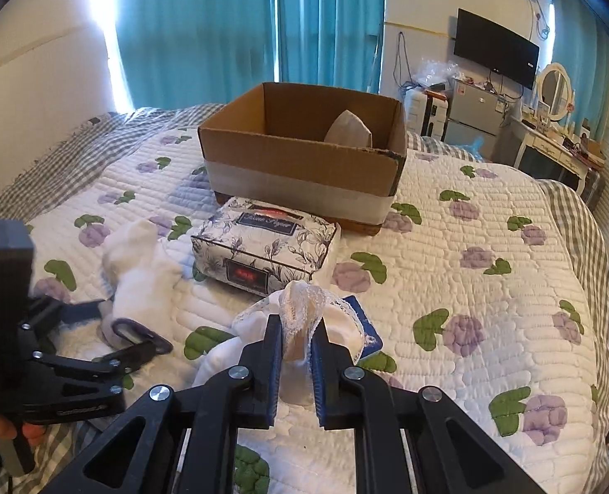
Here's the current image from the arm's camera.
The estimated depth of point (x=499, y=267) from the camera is 238 millimeters.
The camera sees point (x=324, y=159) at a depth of 229 millimeters.
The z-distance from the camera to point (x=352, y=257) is 274 millimeters.
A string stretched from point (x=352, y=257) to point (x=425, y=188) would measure 184 millimeters.
